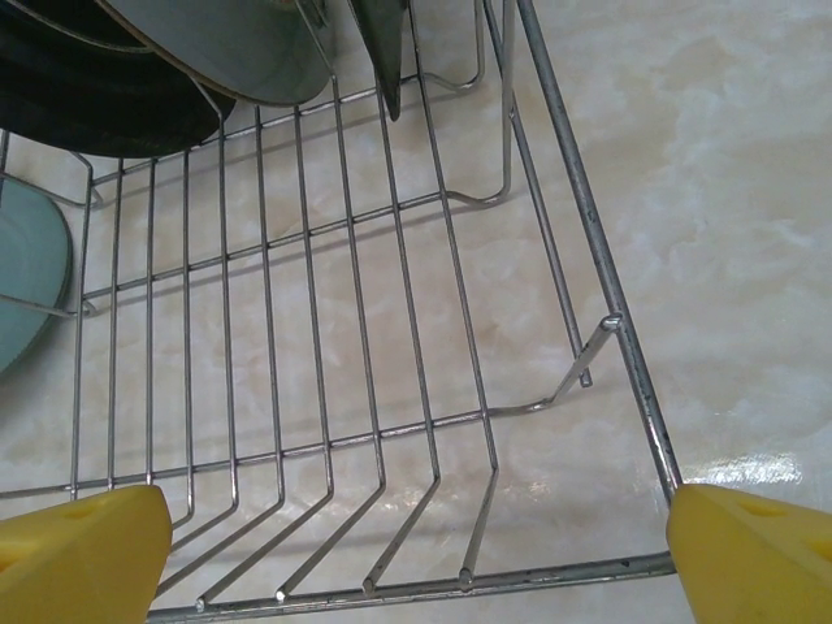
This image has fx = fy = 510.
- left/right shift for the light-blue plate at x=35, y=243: left: 271 mm
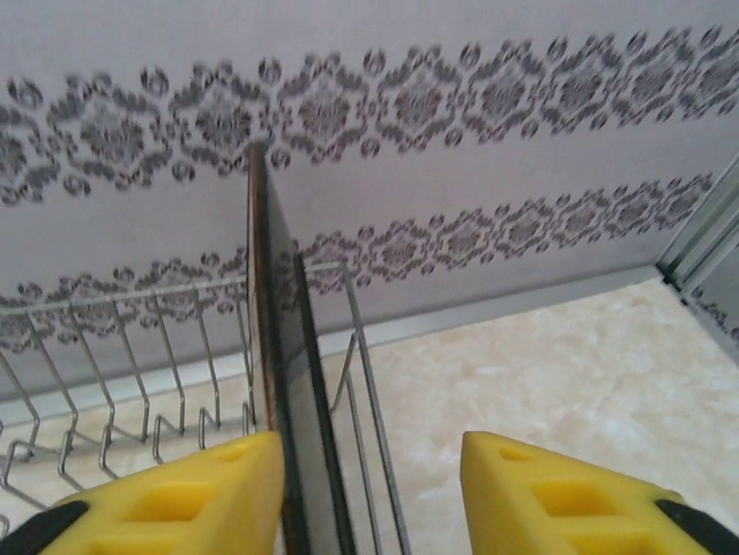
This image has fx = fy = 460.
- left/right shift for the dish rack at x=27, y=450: left: 256 mm
